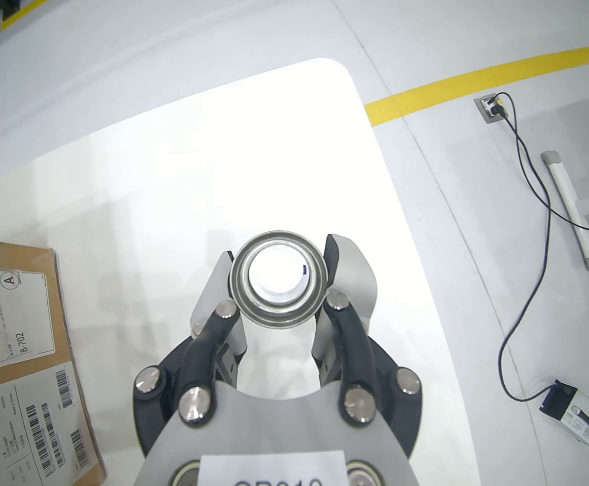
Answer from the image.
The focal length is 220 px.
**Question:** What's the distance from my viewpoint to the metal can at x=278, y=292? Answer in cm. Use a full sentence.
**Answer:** The z-distance from the camera to the metal can at x=278, y=292 is 9.6cm.

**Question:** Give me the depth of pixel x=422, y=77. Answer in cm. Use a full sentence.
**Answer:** From the lens, pixel x=422, y=77 is about 86.4cm away.

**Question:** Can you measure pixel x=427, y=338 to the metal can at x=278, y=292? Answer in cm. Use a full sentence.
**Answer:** As the crow flies, pixel x=427, y=338 to the metal can at x=278, y=292 is 17.1cm.

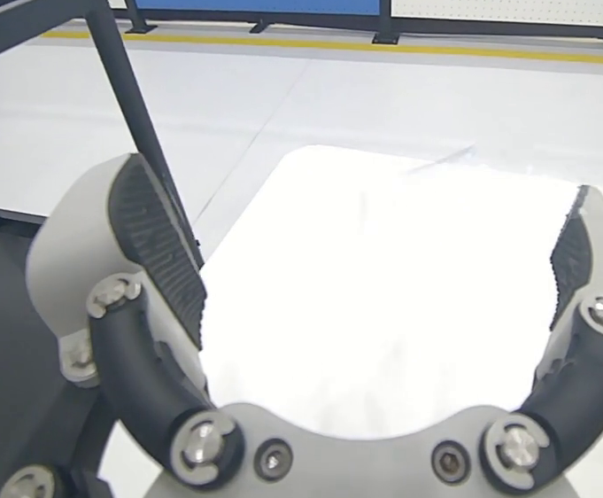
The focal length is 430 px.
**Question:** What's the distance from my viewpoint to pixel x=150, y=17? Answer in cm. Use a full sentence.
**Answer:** The z-distance from the camera to pixel x=150, y=17 is 226.8cm.

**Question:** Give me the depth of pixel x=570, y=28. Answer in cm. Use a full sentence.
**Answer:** From the lens, pixel x=570, y=28 is about 173.2cm away.

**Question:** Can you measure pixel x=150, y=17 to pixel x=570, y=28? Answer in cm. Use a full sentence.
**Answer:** As the crow flies, pixel x=150, y=17 to pixel x=570, y=28 is 224.0cm.

